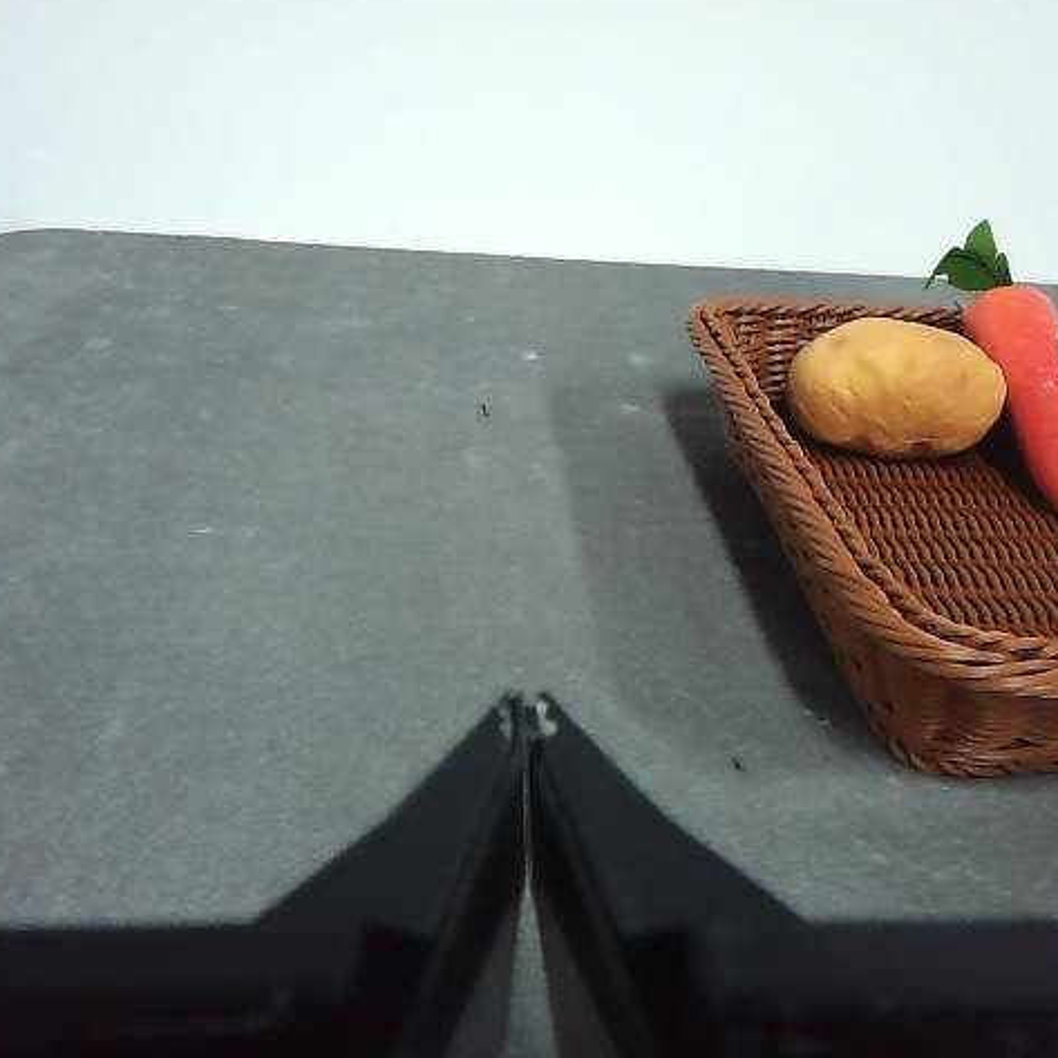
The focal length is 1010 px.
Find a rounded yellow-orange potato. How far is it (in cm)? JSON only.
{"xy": [884, 388], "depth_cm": 44.2}
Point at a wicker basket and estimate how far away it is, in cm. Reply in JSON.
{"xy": [1005, 645], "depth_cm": 26.0}
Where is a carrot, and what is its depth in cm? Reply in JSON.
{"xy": [1009, 318], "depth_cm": 47.1}
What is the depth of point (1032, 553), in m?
0.407
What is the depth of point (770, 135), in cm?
72.7
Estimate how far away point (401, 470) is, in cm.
44.9
